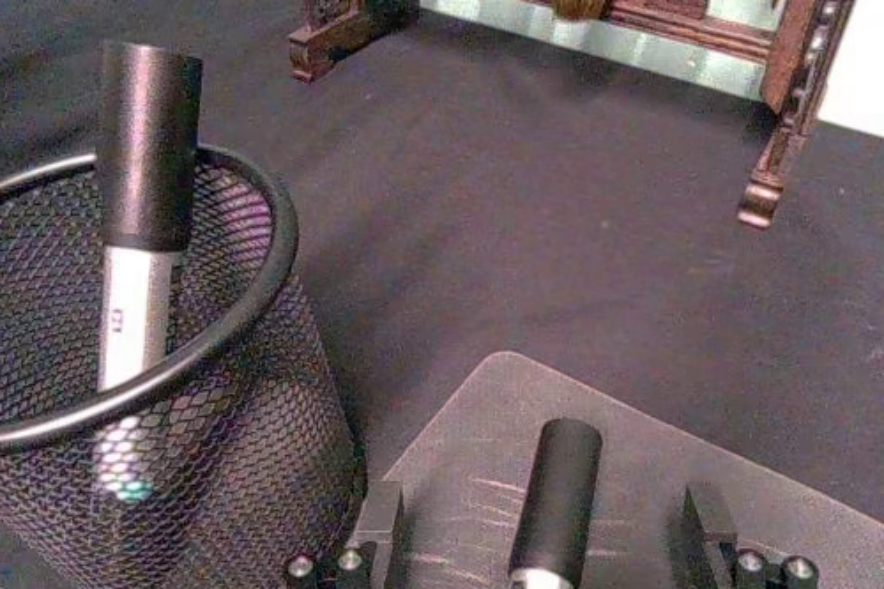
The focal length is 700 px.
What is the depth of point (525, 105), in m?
0.37
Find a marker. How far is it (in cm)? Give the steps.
Location: (557, 496)
Edges: (517, 530), (587, 542)
Span in the image = sqrt((587 - 517)**2 + (542 - 530)**2) = 71 px
Real span ~ 1.9 cm
Depth = focal length * real span / span in the image = 700 * 1.9 / 71 = 18.7 cm
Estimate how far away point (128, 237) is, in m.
0.15
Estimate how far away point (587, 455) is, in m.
0.20
